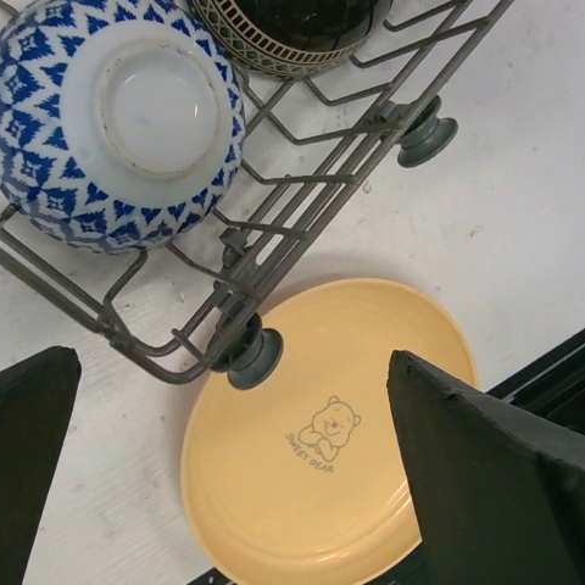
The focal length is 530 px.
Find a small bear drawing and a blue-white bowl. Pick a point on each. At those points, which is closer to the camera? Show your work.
Small bear drawing: pixel (326, 435), depth: about 33.1 cm
Blue-white bowl: pixel (110, 110), depth: about 18.4 cm
Comparison: 18.4 < 33.1
Answer: blue-white bowl
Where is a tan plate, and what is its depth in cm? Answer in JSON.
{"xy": [293, 480], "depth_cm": 32.8}
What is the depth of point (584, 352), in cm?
41.5
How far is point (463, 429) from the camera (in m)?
0.10
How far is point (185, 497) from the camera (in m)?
0.28
